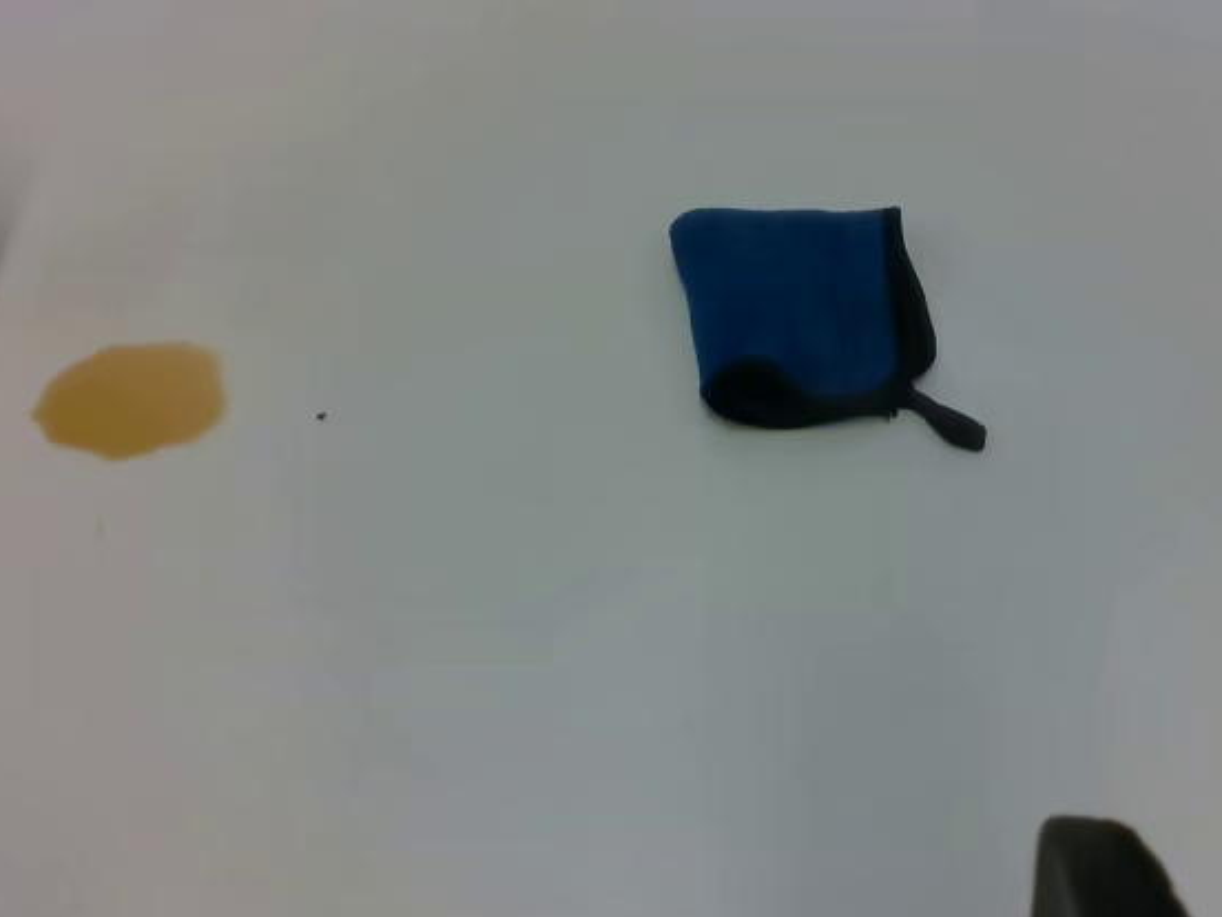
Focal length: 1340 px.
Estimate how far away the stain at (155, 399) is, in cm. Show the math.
Actual size ≈ 8.1 cm
Edges: (35, 408), (223, 395)
Size in the image = √((223 − 35)² + (408 − 395)²) = 188 px
Distance = focal length × actual size ÷ size in the image = 1340 × 8.1 ÷ 188 = 57.7 cm
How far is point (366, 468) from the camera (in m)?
0.579
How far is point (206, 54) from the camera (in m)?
0.718
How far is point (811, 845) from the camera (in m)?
0.492
